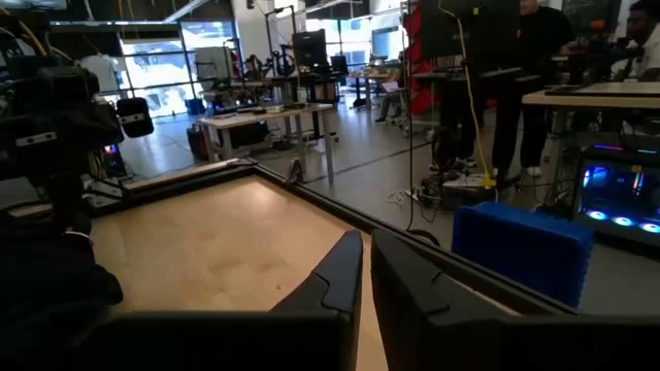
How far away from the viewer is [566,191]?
2395mm

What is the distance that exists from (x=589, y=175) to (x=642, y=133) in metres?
0.496

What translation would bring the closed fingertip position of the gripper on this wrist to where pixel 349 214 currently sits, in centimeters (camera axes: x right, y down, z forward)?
(1.6, 2.4, 43.5)

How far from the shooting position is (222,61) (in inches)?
177.68

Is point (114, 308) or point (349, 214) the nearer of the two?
point (114, 308)

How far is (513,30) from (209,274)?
2314 mm

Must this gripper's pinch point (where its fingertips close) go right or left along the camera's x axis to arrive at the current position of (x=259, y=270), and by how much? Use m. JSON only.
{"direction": "left", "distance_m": 0.107}

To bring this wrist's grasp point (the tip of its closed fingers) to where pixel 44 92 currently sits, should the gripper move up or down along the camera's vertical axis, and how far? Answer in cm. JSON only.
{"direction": "up", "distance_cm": 14.9}

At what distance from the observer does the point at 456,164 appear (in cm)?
289.6

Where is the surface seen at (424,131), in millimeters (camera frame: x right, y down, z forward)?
(1364, -853, 4979)

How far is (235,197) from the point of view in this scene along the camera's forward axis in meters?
0.683

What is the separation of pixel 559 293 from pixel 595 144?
1492mm

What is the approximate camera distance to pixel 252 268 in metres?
0.443

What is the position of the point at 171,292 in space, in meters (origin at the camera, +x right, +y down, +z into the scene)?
(-0.199, 0.128, 0.409)

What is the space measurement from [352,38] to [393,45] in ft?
2.162

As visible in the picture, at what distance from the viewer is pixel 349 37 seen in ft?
17.175

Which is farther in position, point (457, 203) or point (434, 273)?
point (457, 203)

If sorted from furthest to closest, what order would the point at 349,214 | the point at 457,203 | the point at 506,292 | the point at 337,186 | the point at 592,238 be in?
the point at 337,186, the point at 457,203, the point at 592,238, the point at 349,214, the point at 506,292

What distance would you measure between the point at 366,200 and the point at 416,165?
1.014m

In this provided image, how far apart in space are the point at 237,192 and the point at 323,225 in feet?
0.828

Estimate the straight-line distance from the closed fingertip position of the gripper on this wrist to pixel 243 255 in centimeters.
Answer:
39.8

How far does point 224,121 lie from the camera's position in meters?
2.994

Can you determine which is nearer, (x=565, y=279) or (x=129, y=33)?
(x=565, y=279)

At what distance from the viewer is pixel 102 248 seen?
525 millimetres

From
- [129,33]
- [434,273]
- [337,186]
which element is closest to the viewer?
[434,273]

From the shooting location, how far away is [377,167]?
12.094 ft

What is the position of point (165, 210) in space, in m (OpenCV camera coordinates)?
(-0.327, 0.044, 0.650)
